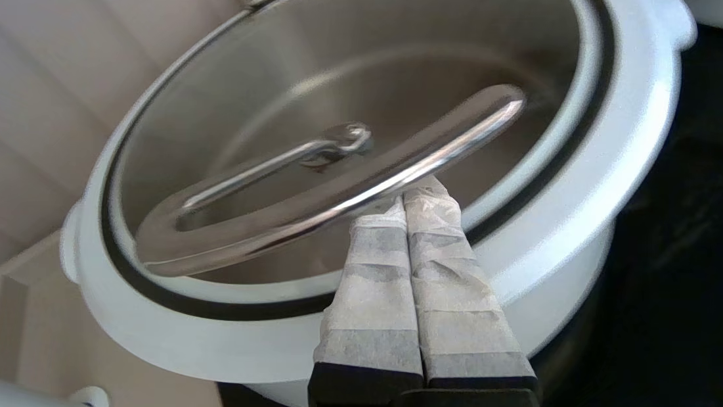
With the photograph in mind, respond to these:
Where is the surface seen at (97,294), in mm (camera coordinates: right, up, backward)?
(-124, -43, -198)

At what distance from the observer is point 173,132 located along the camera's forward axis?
1.105ft

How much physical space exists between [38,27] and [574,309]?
0.47 meters

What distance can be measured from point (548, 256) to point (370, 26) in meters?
0.31

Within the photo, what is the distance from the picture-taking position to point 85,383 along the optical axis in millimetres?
326

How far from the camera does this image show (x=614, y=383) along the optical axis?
0.22m

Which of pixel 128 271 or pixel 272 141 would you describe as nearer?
pixel 128 271

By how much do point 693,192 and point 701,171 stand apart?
19mm

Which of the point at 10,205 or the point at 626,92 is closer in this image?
the point at 626,92

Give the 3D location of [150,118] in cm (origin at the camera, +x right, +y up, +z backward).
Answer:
(-16.0, 6.4, -32.1)

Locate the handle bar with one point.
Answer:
[337, 199]

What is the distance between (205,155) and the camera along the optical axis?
359mm

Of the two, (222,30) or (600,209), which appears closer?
(600,209)

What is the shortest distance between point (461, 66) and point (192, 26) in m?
0.26

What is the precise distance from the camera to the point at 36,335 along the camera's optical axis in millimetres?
388

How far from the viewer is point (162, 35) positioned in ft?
1.32

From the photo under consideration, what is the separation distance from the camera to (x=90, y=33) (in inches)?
14.93

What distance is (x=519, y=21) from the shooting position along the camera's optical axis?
0.29 m
